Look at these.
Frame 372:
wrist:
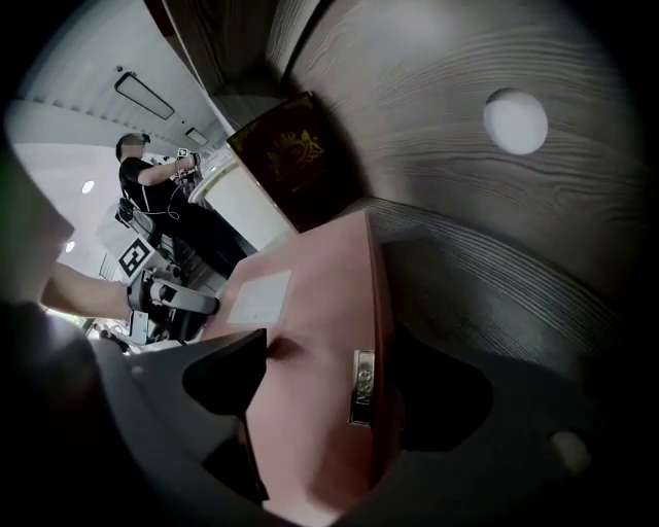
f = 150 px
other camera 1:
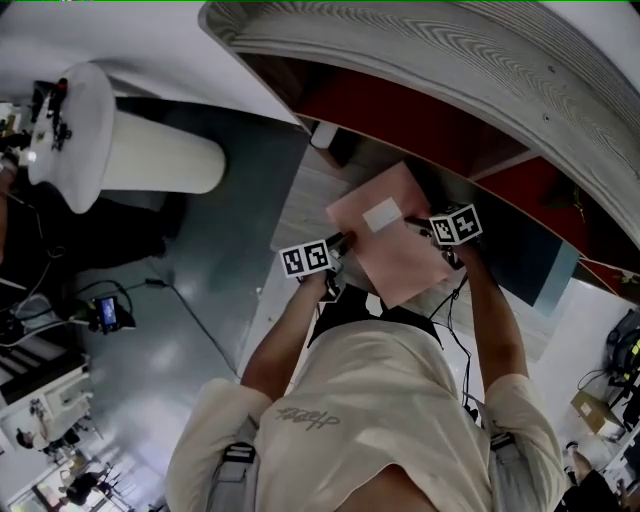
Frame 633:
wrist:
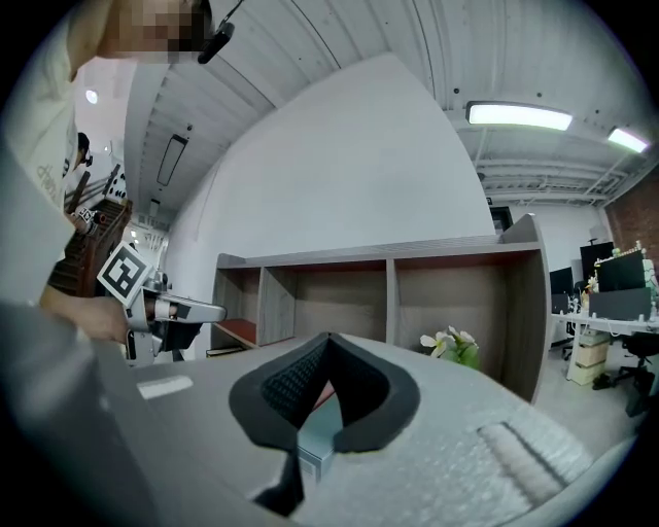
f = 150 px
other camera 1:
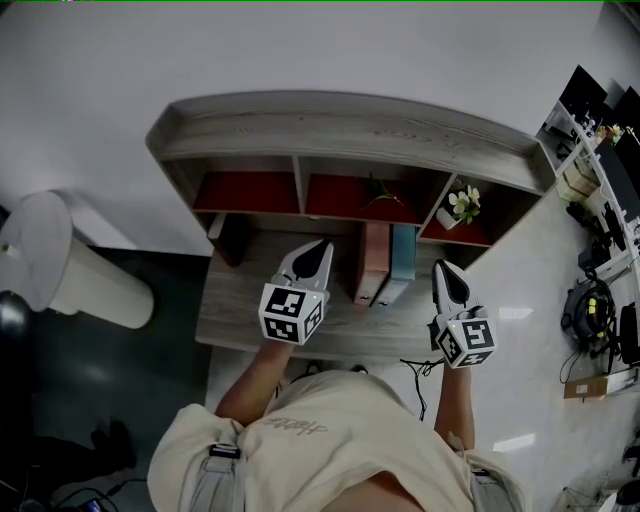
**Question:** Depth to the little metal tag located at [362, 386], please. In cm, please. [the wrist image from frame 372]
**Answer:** 6.7 centimetres

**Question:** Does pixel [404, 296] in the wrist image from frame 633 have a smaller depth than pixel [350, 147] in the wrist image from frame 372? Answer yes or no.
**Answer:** No

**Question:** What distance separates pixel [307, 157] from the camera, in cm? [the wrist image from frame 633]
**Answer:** 61.1 centimetres

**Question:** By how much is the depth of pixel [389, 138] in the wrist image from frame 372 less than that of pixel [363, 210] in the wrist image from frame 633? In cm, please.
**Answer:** 27.1 centimetres

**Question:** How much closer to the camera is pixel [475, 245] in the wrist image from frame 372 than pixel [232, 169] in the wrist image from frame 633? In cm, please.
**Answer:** 96.0 centimetres

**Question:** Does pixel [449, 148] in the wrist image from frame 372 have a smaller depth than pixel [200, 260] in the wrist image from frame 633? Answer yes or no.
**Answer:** Yes

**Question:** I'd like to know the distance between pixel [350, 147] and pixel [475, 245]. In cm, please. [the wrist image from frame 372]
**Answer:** 23.9 centimetres

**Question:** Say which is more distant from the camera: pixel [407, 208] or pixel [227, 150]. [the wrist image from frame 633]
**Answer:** Pixel [227, 150]

